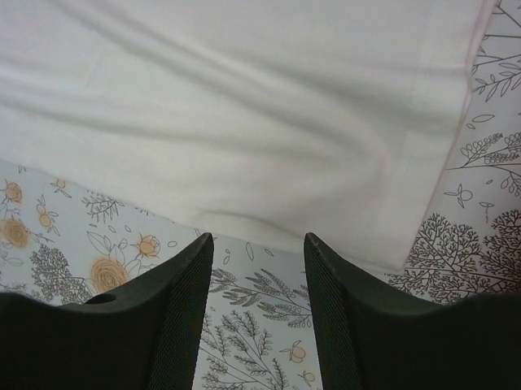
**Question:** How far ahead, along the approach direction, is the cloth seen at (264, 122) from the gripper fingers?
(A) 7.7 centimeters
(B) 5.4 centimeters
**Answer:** A

